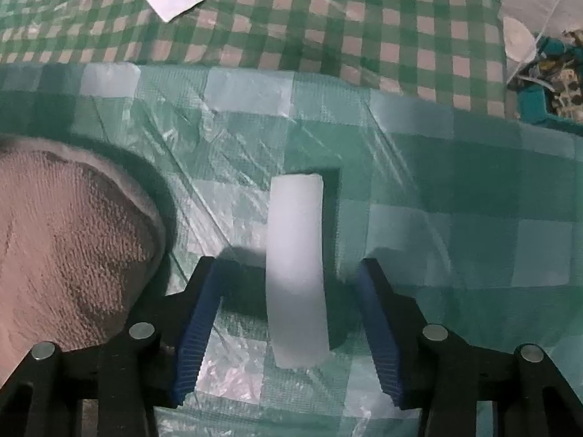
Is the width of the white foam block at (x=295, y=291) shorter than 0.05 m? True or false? True.
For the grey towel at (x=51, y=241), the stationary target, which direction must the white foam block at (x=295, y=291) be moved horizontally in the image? Left.
